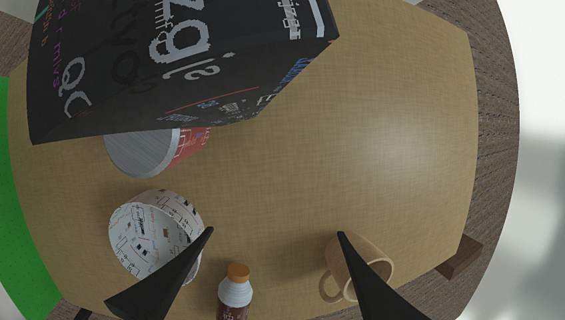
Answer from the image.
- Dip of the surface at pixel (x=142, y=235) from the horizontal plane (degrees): 0°
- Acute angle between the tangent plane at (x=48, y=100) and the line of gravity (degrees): 90°
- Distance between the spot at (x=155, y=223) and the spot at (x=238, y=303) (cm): 15.8 cm
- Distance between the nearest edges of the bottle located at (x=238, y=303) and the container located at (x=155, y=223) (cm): 4.0 cm
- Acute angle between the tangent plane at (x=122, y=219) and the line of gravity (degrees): 3°
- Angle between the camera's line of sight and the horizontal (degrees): 76°
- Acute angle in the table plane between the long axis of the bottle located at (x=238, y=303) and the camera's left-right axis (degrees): 77°
